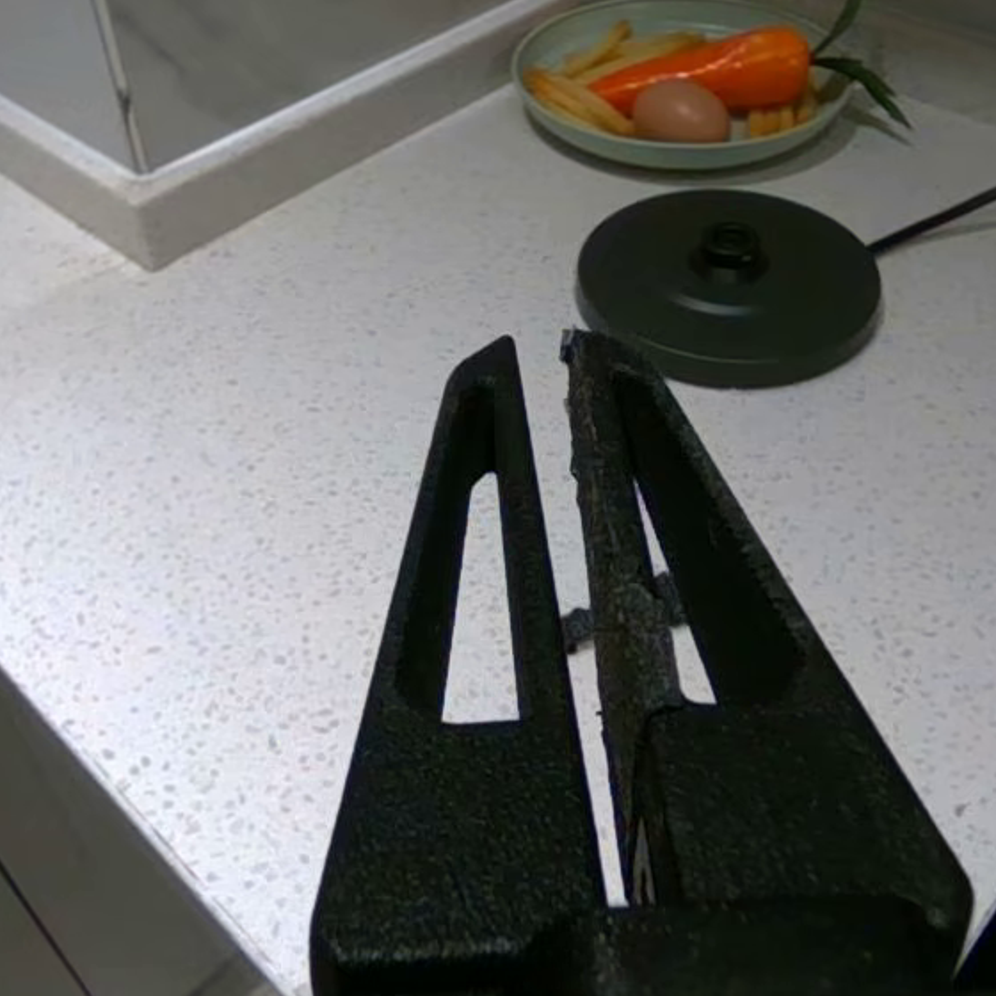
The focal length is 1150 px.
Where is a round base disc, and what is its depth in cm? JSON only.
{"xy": [722, 276], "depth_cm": 52.5}
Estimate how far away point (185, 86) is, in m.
0.565
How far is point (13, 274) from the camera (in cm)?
58.7
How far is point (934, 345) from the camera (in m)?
0.513
